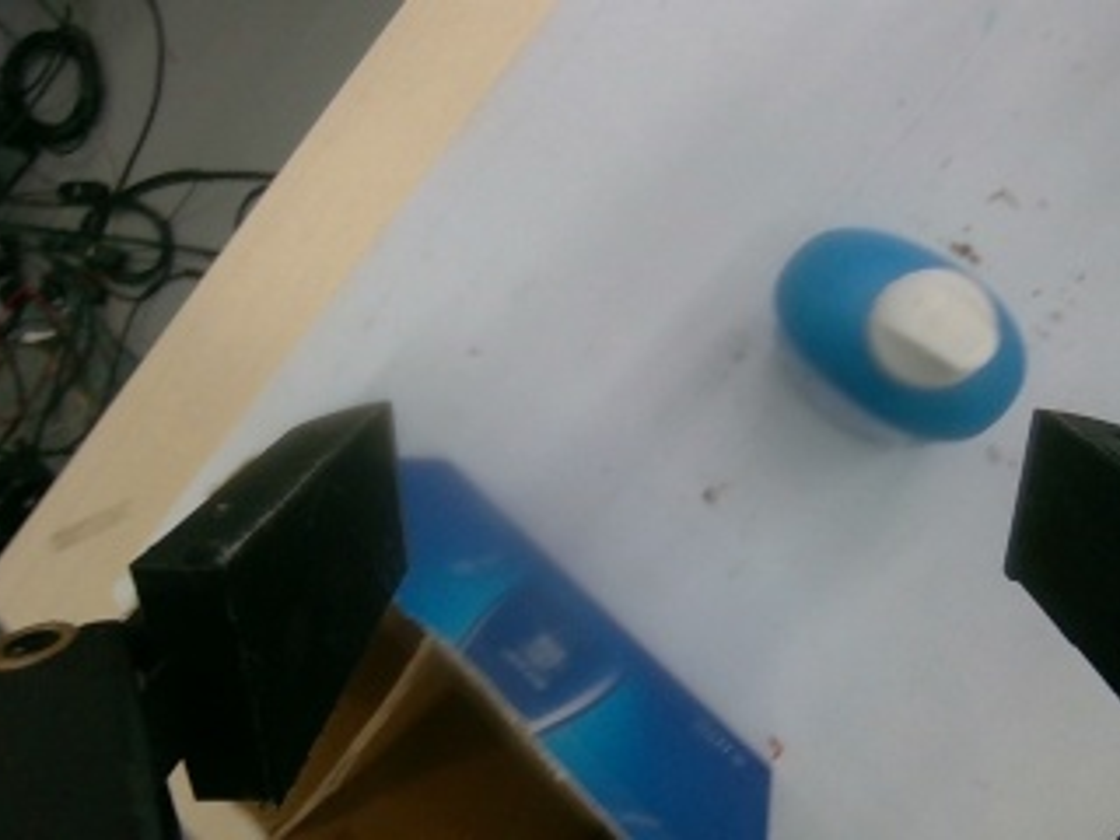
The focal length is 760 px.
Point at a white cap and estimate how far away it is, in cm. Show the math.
Pixel: (932, 320)
Endpoints: (934, 271), (934, 386)
Span in pixels = 386 - 271 = 115 px
Real span: about 3.1 cm
Distance from the camera = focal length * real span / span in pixels = 760 * 3.1 / 115 = 20.5 cm
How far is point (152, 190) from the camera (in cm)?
127.6
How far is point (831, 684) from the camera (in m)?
0.391
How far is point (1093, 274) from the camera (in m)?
0.372
